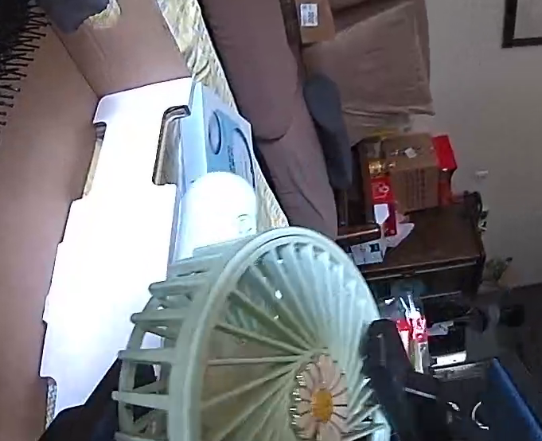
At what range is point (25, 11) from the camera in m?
0.188

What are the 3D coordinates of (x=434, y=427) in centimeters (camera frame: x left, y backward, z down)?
(-4.9, -13.5, 6.4)

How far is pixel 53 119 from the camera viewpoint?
23.3cm

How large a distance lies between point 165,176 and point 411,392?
6.83 inches

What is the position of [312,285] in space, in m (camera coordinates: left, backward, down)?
(-0.010, -0.123, 0.016)

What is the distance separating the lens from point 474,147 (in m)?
2.590

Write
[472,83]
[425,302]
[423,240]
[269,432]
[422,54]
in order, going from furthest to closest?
[425,302] → [423,240] → [472,83] → [422,54] → [269,432]

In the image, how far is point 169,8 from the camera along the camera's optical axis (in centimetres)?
42.5

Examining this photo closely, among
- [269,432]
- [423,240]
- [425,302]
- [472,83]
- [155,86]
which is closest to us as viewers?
[269,432]

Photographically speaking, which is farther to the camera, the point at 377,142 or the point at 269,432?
the point at 377,142

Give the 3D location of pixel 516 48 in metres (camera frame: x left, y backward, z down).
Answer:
(-1.134, -2.006, -0.818)

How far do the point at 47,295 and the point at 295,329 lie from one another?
148mm

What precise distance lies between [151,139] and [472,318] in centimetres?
370.7

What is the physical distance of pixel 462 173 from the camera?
2.776m

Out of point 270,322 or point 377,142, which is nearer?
point 270,322

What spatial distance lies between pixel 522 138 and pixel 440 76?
0.742 metres

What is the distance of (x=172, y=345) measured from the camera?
3.85 inches

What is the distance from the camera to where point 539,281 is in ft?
12.897

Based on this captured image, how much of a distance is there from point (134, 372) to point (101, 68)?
0.211m

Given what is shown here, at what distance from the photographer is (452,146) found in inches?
101.83

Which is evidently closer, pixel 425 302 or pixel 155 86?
pixel 155 86

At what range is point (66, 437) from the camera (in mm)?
80

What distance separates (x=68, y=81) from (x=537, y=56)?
237.1cm
